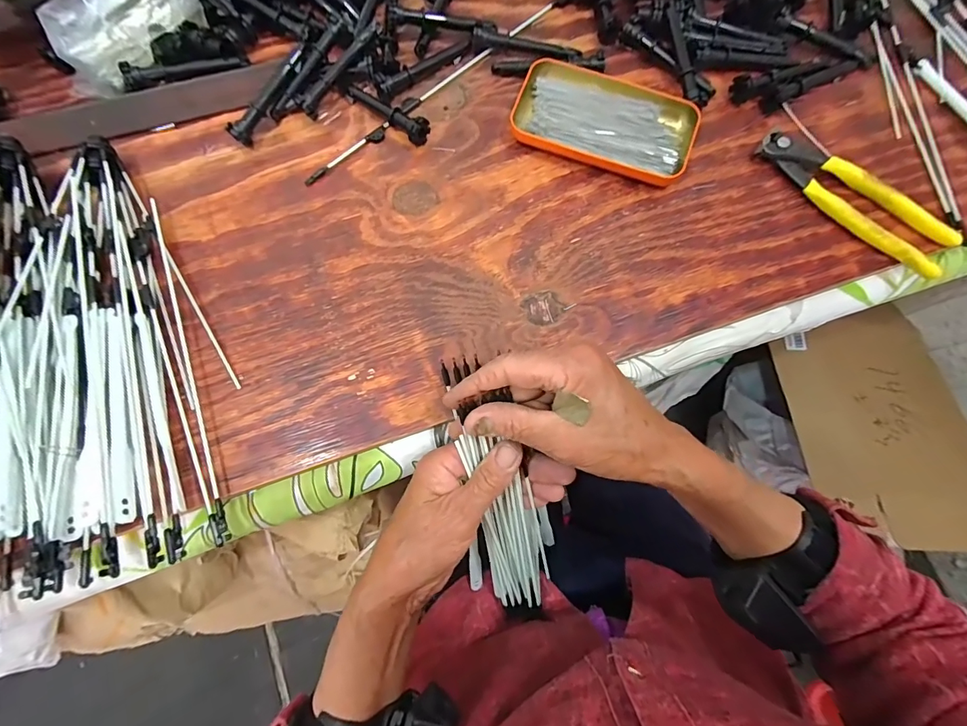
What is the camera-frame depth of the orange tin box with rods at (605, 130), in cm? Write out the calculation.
Edges: (517, 94), (691, 150)
Real size across the view ≈ 15.0 cm
Size in pixels = √((691 − 517)² + (150 − 94)²) = 183 px
Focal length ≈ 440 px
Depth = focal length × real size / size in pixels = 440 × 15.0 / 183 = 36.1 cm
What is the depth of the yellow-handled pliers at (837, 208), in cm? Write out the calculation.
Edges: (756, 150), (941, 268)
Real size across the view ≈ 17.3 cm
Size in pixels = √((941 − 756)² + (268 − 150)²) = 219 px
Depth = focal length × real size / size in pixels = 440 × 17.3 / 219 = 34.8 cm
